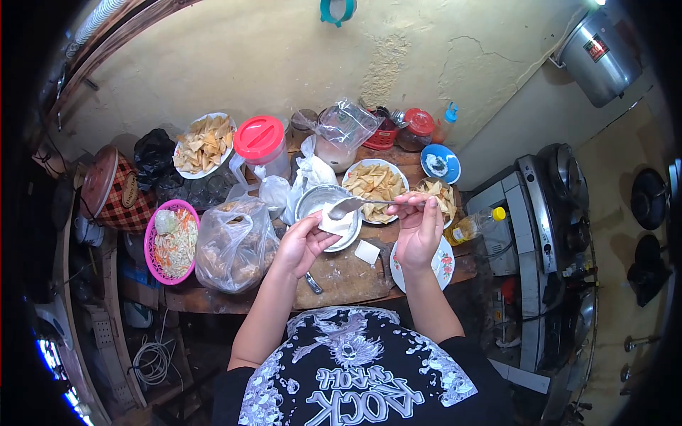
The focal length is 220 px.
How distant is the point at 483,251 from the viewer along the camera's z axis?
4.971ft

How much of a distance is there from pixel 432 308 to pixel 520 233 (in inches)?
45.94

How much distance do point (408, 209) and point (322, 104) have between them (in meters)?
0.481

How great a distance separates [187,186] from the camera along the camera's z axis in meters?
0.604

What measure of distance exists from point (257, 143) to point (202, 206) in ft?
1.207

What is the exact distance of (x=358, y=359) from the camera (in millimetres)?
246

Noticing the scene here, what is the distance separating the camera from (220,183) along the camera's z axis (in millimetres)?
582

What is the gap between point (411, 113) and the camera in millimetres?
648

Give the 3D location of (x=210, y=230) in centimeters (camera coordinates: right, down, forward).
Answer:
(-34.5, 4.0, 46.2)

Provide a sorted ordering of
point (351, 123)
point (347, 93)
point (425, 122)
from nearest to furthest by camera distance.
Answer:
1. point (351, 123)
2. point (347, 93)
3. point (425, 122)

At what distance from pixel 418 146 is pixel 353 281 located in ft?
1.631

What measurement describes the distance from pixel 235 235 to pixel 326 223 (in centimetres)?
23.1

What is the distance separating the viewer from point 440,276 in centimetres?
62.1

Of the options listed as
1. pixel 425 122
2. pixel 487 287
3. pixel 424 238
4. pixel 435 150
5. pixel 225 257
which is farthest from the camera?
pixel 487 287

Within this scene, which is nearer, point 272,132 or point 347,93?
point 272,132

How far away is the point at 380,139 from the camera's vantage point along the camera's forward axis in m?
0.703

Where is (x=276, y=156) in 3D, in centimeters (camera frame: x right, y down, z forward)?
(-18.3, -14.3, 51.1)

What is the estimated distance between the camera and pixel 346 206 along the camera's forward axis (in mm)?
329

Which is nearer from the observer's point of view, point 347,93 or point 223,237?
point 223,237

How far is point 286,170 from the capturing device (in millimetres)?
630

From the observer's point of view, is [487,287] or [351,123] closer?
[351,123]

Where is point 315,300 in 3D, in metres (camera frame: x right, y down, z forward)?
(-0.097, 0.242, 0.572)

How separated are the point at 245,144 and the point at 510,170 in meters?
1.444
